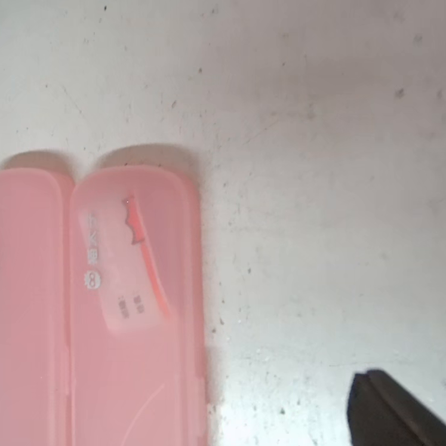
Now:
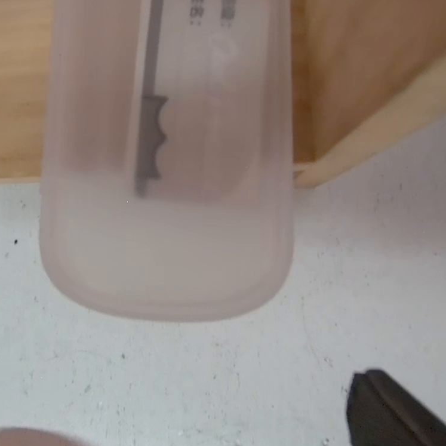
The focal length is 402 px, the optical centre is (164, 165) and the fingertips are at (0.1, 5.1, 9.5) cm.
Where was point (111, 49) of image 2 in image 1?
out of view
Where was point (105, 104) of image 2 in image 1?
out of view
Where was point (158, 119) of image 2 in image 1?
out of view
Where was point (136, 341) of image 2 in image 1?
[210, 54]
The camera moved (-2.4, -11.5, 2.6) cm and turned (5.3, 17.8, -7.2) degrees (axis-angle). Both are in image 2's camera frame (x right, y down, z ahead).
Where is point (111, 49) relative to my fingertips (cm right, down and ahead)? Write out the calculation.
In image 1: out of view, so can't triangulate
Estimated depth ≈ 12.8 cm
Right of the camera ≈ -1.7 cm
Down from the camera ≈ -3.4 cm
Offset = (right, down, depth) − fingertips = (-1.7, -3.4, 12.8) − (0.1, 5.1, 9.5) = (-1.8, -8.5, 3.3) cm
Between the fingers? no
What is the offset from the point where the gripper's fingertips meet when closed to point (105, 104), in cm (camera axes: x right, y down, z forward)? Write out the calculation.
In image 1: out of view, so can't triangulate
Estimated depth ≈ 12.6 cm
Right of the camera = (x − centre x) × depth / focal length = (105 − 164) × 12.6 / 402 = -1.8 cm
Down from the camera = (y − centre y) × depth / focal length = (104 − 165) × 12.6 / 402 = -1.9 cm
Offset = (right, down, depth) − fingertips = (-1.8, -1.9, 12.6) − (0.1, 5.1, 9.5) = (-1.9, -7.0, 3.1) cm
Between the fingers? no
